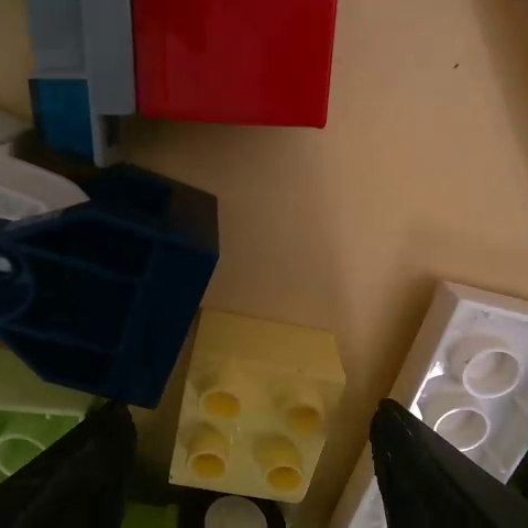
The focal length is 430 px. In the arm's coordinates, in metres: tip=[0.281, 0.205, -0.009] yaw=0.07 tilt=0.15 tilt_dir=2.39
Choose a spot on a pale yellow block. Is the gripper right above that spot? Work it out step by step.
Pale yellow block: pixel (256, 408)
Where the gripper would land: (251, 424)
Error right in the image ≈ 0.001 m
Error up in the image ≈ 0.007 m
Image right, in the arm's axes = (cos(yaw), sin(yaw)) = (cos(0.07), sin(0.07)) = (0.998, 0.070)
Image up, in the arm's axes = (-sin(yaw), cos(yaw)) = (-0.070, 0.998)
Move = error right × image right + error up × image up = 0.001 × (0.998, 0.070) + 0.007 × (-0.070, 0.998) = (0.001, 0.007) m
Target = tip + move = (0.281, 0.205) + (0.001, 0.007) = (0.282, 0.212) m
Length of the move = √(0.001² + 0.007²) = 0.007 m
Lined up (within 0.02 m)? 0.007 < 0.02, so yes
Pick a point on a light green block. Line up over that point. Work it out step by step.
Light green block: pixel (10, 422)
Where the gripper would land: (251, 424)
Error right in the image ≈ -0.048 m
Error up in the image ≈ 0.006 m
Image right, in the arm's axes = (cos(yaw), sin(yaw)) = (cos(0.07), sin(0.07)) = (0.998, 0.070)
Image up, in the arm's axes = (-sin(yaw), cos(yaw)) = (-0.070, 0.998)
Move = error right × image right + error up × image up = -0.048 × (0.998, 0.070) + 0.006 × (-0.070, 0.998) = (-0.048, 0.003) m
Target = tip + move = (0.281, 0.205) + (-0.048, 0.003) = (0.233, 0.208) m
Length of the move = √((-0.048)² + 0.003²) = 0.048 m
Lined up to begin with (within 0.02 m)? 0.048 ≥ 0.02, so no
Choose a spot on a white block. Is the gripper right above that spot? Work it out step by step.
White block: pixel (471, 385)
Where the gripper would land: (251, 424)
Error right in the image ≈ 0.051 m
Error up in the image ≈ 0.005 m
Image right, in the arm's axes = (cos(yaw), sin(yaw)) = (cos(0.07), sin(0.07)) = (0.998, 0.070)
Image up, in the arm's axes = (-sin(yaw), cos(yaw)) = (-0.070, 0.998)
Move = error right × image right + error up × image up = 0.051 × (0.998, 0.070) + 0.005 × (-0.070, 0.998) = (0.051, 0.009) m
Target = tip + move = (0.281, 0.205) + (0.051, 0.009) = (0.332, 0.214) m
Length of the move = √(0.051² + 0.009²) = 0.052 m
Lined up (within 0.02 m)? 0.052 ≥ 0.02, so no
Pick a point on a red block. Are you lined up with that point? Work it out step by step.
Red block: pixel (234, 56)
Where the gripper would land: (251, 424)
Error right in the image ≈ -0.001 m
Error up in the image ≈ 0.072 m
Image right, in the arm's axes = (cos(yaw), sin(yaw)) = (cos(0.07), sin(0.07)) = (0.998, 0.070)
Image up, in the arm's axes = (-sin(yaw), cos(yaw)) = (-0.070, 0.998)
Move = error right × image right + error up × image up = -0.001 × (0.998, 0.070) + 0.072 × (-0.070, 0.998) = (-0.006, 0.072) m
Target = tip + move = (0.281, 0.205) + (-0.006, 0.072) = (0.275, 0.277) m
Length of the move = √((-0.006)² + 0.072²) = 0.072 m
Lined up (within 0.02 m)? 0.072 ≥ 0.02, so no
